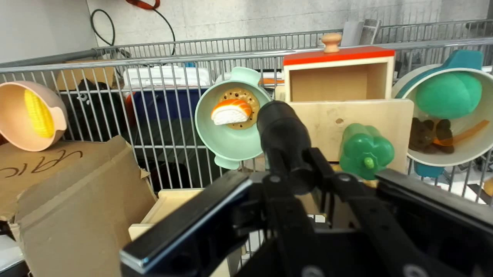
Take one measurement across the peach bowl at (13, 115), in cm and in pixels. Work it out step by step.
Actual span ≈ 11.8 cm
Edges: (33, 82), (33, 151)
Span in the image = 151 - 82 = 69 px
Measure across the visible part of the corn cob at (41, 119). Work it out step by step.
Actual span ≈ 8.1 cm
Edges: (31, 91), (48, 138)
Span in the image = √((48 - 31)² + (138 - 91)²) = 50 px
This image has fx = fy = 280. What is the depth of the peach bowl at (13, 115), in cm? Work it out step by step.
Depth = focal length · actual span / span in the image = 280 · 11.8 / 69 = 47.9 cm
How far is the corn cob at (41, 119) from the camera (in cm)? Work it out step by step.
Depth = focal length · actual span / span in the image = 280 · 8.1 / 50 = 45.4 cm
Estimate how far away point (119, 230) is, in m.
0.46
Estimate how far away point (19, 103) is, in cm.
47.7
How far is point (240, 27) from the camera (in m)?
1.08
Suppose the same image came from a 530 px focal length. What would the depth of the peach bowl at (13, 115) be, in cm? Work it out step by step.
Depth = focal length · actual span / span in the image = 530 · 11.8 / 69 = 90.6 cm
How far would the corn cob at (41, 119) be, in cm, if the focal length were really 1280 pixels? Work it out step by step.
Depth = focal length · actual span / span in the image = 1280 · 8.1 / 50 = 207.4 cm
